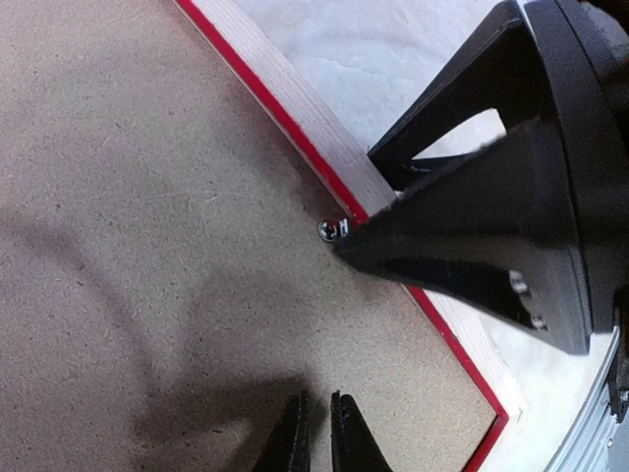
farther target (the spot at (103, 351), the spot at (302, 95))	The spot at (302, 95)
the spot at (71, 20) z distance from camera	8.7cm
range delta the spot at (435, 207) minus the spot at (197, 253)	-3.0cm
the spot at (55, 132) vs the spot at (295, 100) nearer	The spot at (55, 132)
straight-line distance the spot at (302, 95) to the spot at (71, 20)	9.3cm
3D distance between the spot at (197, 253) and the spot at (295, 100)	5.8cm
